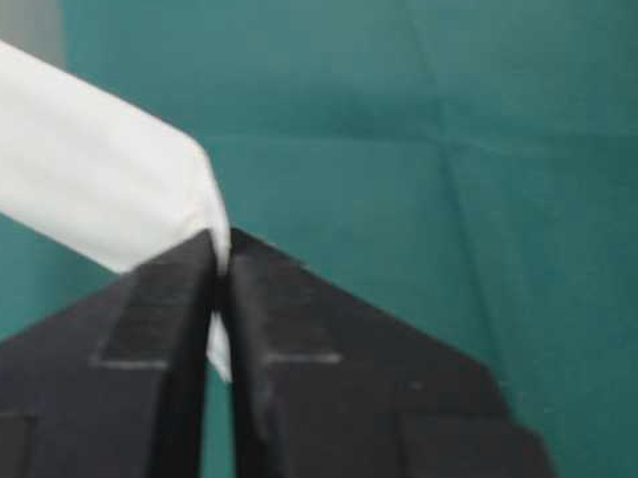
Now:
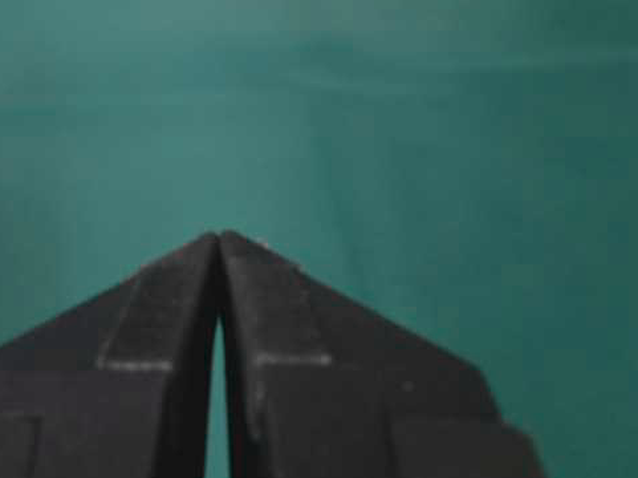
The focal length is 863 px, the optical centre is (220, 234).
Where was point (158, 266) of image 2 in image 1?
on the gripper
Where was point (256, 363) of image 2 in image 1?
on the gripper
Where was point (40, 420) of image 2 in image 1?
on the gripper
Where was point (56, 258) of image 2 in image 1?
hidden
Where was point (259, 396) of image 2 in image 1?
on the gripper
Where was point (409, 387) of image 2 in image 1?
on the gripper
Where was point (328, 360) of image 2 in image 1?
on the gripper
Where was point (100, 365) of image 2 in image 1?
on the gripper
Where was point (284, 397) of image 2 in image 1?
on the gripper
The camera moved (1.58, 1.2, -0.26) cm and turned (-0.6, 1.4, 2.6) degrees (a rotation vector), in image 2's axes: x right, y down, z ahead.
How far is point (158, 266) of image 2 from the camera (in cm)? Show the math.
Same point in image 1: it moves with the camera, so can't triangulate
Depth ≈ 13.4 cm
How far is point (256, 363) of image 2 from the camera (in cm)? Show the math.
Same point in image 1: it moves with the camera, so can't triangulate
Depth ≈ 9.4 cm
